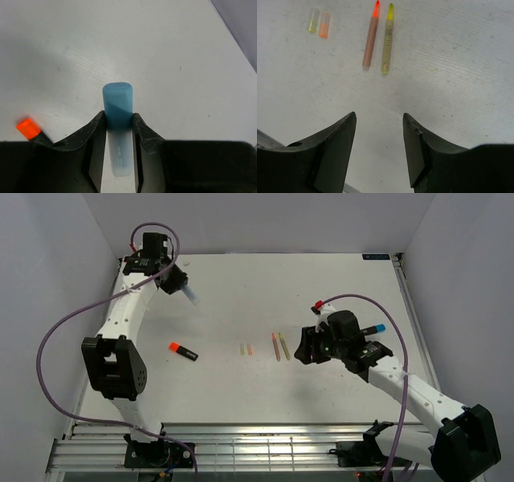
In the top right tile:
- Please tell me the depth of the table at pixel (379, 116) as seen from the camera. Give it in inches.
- 10.3in from the camera.
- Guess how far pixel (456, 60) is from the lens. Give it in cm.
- Roughly 22.2cm.
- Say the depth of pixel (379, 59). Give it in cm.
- About 25.2cm from the camera.
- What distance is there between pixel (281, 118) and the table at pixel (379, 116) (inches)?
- The distance is about 8.3in.
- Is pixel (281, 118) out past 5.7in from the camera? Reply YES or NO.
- YES
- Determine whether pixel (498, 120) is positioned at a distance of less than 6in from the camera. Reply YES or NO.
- NO
